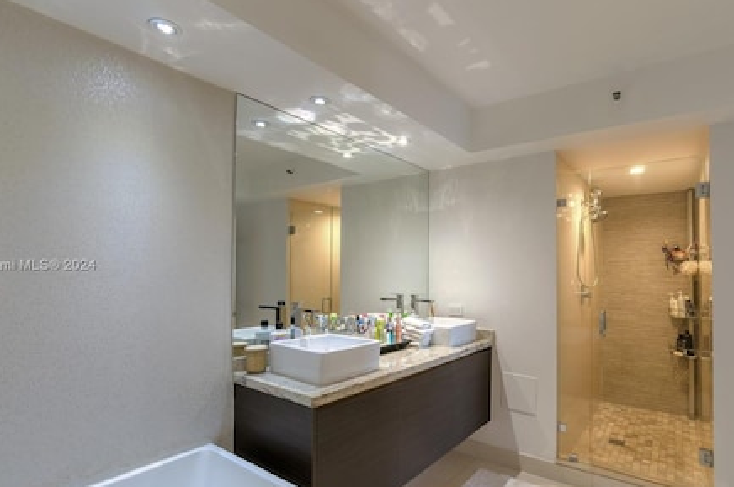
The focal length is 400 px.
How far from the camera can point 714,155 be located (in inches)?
79.9

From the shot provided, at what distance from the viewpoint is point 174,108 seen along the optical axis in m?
1.89

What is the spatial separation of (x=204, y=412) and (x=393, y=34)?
79.0 inches

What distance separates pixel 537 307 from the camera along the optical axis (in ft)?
8.63

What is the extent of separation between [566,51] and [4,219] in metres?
2.50

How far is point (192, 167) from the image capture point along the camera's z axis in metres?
1.94

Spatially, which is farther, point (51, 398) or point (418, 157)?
point (418, 157)

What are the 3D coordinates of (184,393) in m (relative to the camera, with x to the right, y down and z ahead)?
(-0.78, 0.67, 1.84)

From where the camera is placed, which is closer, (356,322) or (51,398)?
(51,398)

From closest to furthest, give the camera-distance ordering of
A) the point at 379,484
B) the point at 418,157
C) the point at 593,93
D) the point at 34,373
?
the point at 34,373 → the point at 379,484 → the point at 593,93 → the point at 418,157

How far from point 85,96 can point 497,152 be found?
2258mm

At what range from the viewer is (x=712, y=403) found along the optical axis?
198 centimetres

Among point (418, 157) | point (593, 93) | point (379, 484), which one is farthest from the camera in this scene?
point (418, 157)

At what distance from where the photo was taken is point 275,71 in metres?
1.83

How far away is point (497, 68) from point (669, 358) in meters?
2.84

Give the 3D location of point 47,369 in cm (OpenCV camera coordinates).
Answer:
(-109, 45, 153)

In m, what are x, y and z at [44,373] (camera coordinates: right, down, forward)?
(-1.09, 0.46, 1.52)

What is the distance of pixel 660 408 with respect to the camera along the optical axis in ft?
10.2

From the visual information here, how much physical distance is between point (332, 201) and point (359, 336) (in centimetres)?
94

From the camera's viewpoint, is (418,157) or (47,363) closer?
(47,363)

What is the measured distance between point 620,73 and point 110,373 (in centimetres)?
292

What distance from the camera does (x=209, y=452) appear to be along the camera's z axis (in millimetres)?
1817

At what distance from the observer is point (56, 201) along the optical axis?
1585mm
